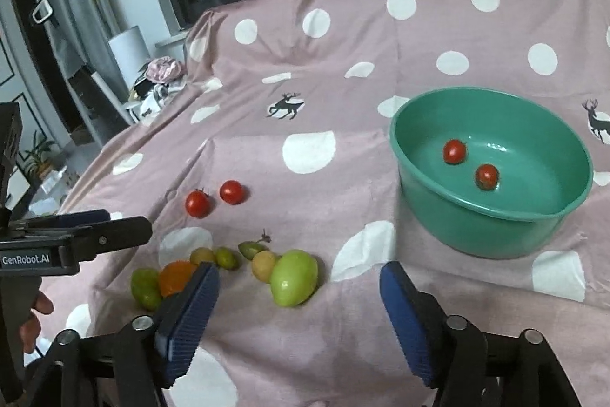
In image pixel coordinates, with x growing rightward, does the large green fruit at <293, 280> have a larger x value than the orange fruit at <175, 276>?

yes

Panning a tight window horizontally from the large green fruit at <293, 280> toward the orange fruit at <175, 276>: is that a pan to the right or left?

left

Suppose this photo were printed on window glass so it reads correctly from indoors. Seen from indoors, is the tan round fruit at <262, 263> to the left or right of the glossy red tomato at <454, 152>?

left

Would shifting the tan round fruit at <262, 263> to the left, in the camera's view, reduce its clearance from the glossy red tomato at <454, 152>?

no

